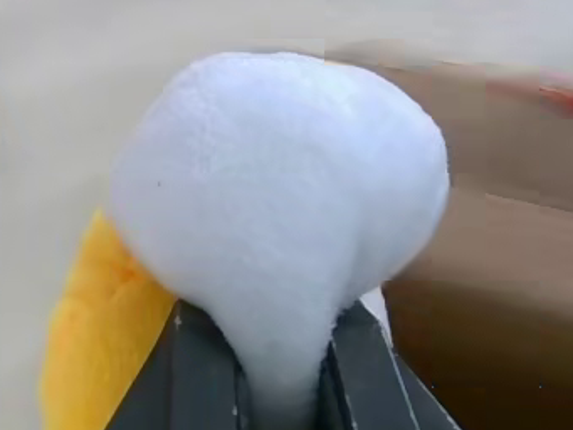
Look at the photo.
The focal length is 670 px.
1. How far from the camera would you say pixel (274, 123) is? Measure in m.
Roughly 0.078m from the viewpoint.
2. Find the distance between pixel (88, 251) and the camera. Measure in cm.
Estimated at 10.6cm.
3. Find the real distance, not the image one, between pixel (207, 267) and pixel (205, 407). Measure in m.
Roughly 0.017m in a straight line.
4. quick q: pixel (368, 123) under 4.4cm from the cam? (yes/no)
No.
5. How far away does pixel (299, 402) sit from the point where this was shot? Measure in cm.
Looks like 6.9cm.
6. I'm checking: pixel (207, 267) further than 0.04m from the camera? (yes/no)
Yes.
